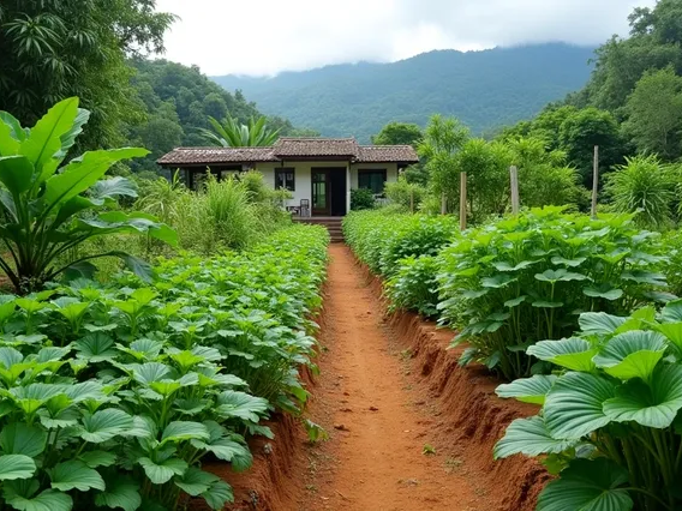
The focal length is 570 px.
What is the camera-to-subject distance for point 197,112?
4571 centimetres

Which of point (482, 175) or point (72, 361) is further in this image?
point (482, 175)

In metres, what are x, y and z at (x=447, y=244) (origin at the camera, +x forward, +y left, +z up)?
(8.88, -1.63, 0.18)

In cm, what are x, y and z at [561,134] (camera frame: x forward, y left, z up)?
(3588, -1355, 743)

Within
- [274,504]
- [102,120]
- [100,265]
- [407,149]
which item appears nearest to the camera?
[274,504]

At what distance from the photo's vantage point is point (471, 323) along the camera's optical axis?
14.9 ft

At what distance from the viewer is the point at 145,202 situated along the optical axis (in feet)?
34.8

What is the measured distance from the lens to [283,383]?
3.65 metres

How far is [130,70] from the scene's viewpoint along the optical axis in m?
15.1

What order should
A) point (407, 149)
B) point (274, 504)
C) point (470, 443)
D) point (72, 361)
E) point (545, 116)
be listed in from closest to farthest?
point (72, 361), point (274, 504), point (470, 443), point (407, 149), point (545, 116)

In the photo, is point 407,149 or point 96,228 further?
point 407,149

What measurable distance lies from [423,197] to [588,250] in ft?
58.6

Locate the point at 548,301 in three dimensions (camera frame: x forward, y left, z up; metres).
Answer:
(3.91, -1.39, -0.31)

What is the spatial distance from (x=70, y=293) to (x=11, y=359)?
1.54 metres

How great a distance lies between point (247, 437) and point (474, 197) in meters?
11.9

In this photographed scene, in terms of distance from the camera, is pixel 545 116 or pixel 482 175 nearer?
pixel 482 175

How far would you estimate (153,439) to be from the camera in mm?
1973

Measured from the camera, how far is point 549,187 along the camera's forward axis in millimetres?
15284

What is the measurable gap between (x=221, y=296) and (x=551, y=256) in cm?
232

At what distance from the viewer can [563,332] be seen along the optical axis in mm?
4153

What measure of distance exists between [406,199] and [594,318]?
22212mm

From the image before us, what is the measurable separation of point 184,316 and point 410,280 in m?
4.21

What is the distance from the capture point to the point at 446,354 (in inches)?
215
